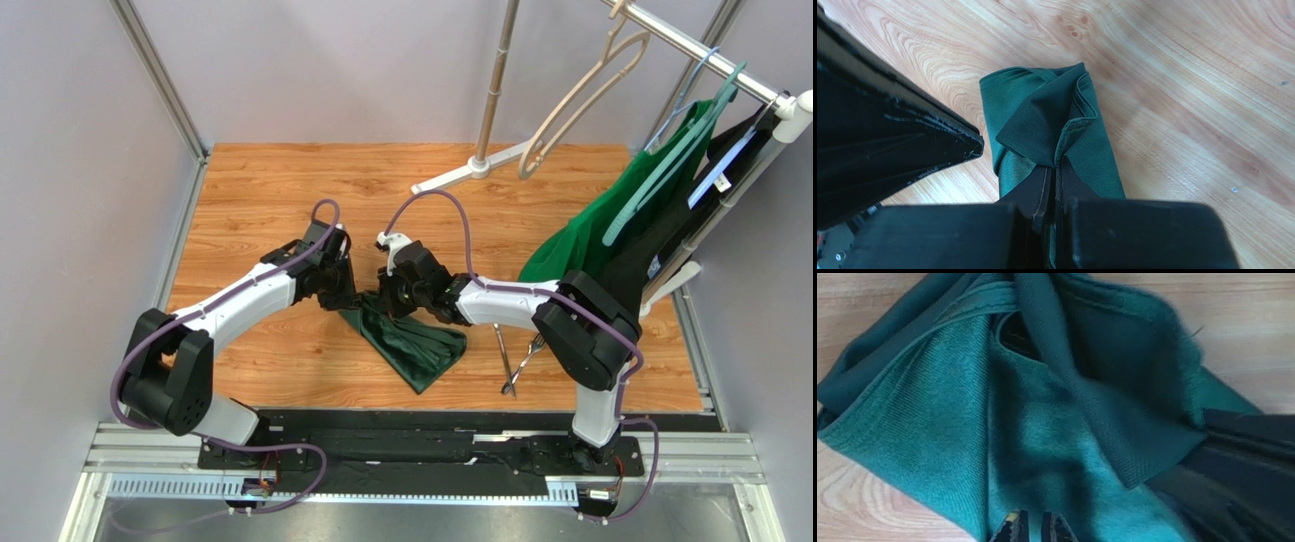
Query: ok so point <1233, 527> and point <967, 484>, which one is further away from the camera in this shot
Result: point <967, 484>
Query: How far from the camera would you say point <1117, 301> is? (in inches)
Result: 6.4 in
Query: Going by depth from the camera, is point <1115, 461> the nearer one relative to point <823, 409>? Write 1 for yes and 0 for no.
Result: 1
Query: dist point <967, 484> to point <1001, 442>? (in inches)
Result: 0.7 in
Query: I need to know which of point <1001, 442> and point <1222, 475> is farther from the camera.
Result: point <1001, 442>
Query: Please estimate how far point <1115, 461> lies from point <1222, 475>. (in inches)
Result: 1.0 in
